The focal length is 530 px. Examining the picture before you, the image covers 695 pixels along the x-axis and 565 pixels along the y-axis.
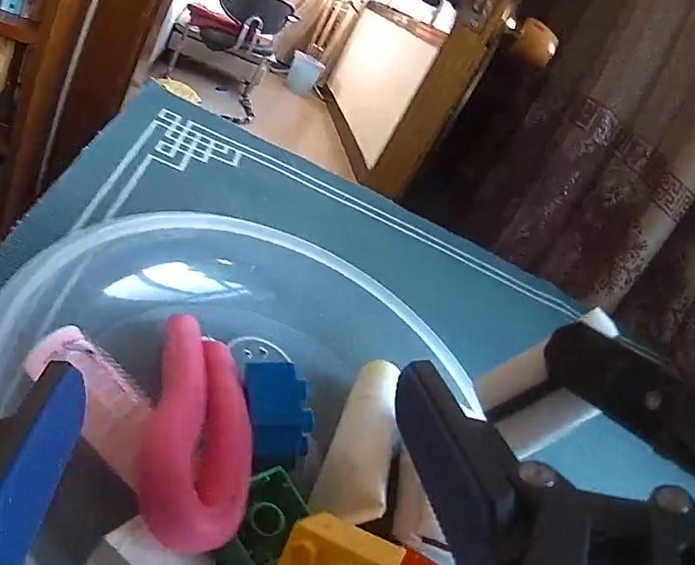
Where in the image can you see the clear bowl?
[45, 298]

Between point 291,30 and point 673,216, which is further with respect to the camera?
point 291,30

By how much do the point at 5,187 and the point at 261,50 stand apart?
203.5cm

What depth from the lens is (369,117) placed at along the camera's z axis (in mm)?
3066

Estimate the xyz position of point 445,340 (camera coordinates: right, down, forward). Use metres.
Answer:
(0.070, 0.041, 0.363)

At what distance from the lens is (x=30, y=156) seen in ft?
3.282

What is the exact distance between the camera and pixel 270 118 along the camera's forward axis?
3.009 metres

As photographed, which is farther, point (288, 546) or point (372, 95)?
point (372, 95)

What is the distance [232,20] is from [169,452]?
9.094 feet

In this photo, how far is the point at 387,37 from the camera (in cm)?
316.1

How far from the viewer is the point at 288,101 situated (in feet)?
11.257

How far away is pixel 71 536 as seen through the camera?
0.138 meters

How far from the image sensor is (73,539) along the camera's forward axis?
0.451ft

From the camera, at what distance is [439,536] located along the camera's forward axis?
17.6 centimetres

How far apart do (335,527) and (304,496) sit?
6.2 centimetres

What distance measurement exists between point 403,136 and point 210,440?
456 mm

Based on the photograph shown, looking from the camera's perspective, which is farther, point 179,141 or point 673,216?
point 673,216

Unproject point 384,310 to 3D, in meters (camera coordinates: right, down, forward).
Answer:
(0.020, 0.015, 0.275)

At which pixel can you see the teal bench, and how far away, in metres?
(462, 264), 0.481 metres
